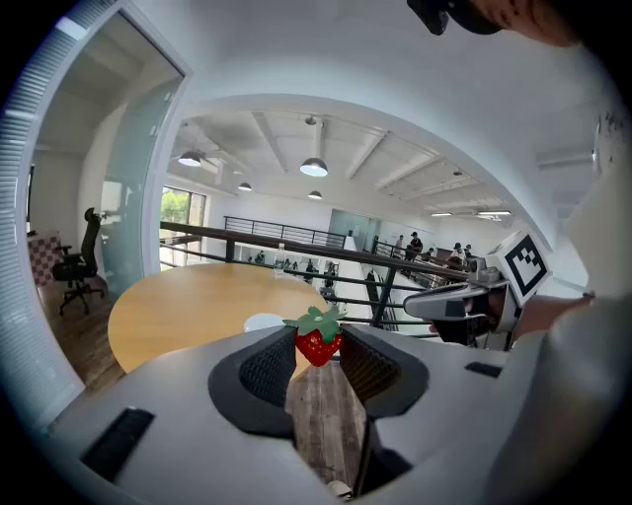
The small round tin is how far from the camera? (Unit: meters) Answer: No small round tin in this image
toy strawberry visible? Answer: Yes
